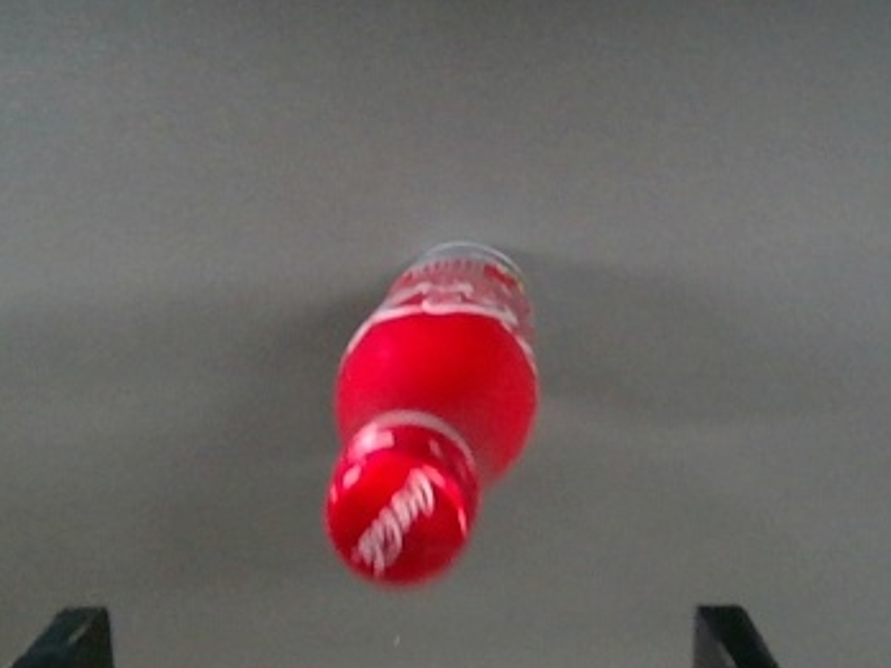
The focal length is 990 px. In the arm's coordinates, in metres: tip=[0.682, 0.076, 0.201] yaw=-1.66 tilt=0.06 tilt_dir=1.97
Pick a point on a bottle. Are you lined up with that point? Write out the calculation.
Bottle: pixel (439, 385)
Where the gripper would land: (407, 562)
Offset right in the picture: about 0.004 m
Offset up in the picture: about 0.024 m
Picture right, in the arm's axes = (cos(yaw), sin(yaw)) = (cos(-1.66), sin(-1.66)) = (-0.089, -0.996)
Picture up, in the arm's axes = (-sin(yaw), cos(yaw)) = (0.996, -0.089)
Move = offset right * picture right + offset up * picture up = 0.004 * (-0.089, -0.996) + 0.024 * (0.996, -0.089) = (0.024, -0.006) m
Target = tip + move = (0.682, 0.076) + (0.024, -0.006) = (0.706, 0.070) m
Distance to move = sqrt(0.024^2 + (-0.006)^2) = 0.025 m
Lined up (within 0.02 m)? 0.025 >= 0.02, so no
